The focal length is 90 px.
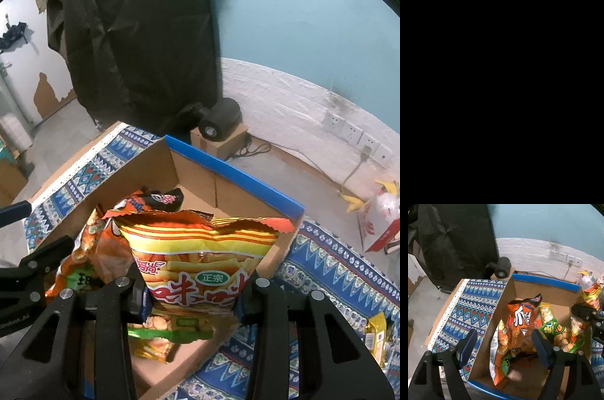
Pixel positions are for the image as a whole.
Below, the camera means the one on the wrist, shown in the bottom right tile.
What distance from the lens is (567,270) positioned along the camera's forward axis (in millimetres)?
739

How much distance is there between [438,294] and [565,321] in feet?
4.52

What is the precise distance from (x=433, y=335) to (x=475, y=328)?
19.7 cm

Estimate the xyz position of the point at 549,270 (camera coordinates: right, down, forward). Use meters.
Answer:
(0.442, -0.327, 0.837)

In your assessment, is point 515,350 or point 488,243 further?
point 488,243

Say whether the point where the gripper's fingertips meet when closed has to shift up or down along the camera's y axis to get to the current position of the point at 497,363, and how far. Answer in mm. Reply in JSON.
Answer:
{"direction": "down", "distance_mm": 86}

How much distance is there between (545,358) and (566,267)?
95.1 cm

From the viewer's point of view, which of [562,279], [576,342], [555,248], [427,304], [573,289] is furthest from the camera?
[427,304]

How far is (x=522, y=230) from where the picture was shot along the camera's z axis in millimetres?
606

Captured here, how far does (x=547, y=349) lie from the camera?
2.79 inches

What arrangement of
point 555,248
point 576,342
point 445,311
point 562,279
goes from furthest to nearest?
point 562,279 → point 555,248 → point 445,311 → point 576,342

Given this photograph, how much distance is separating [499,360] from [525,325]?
0.09m

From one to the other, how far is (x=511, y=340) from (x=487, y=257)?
28.25 inches

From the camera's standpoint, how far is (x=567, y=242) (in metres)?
0.54

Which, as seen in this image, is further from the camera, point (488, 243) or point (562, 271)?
point (562, 271)

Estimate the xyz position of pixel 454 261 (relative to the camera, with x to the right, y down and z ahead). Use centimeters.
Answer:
(-30.7, -24.6, 45.3)

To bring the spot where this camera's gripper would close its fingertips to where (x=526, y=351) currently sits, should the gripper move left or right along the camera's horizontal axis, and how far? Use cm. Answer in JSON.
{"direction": "right", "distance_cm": 4.6}

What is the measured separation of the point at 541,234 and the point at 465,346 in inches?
33.76

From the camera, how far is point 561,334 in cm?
15.6

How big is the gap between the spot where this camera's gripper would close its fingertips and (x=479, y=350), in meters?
0.07

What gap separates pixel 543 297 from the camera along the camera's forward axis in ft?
1.00

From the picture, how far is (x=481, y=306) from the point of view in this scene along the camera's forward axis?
36.1cm

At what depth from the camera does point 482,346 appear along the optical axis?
0.537 feet

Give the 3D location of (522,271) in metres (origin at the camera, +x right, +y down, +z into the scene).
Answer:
(0.181, -0.330, 0.975)

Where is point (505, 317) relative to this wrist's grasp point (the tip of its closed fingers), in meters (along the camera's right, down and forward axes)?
(0.001, 0.006, 0.140)

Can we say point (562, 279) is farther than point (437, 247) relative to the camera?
Yes

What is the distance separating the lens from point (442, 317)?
1.090ft
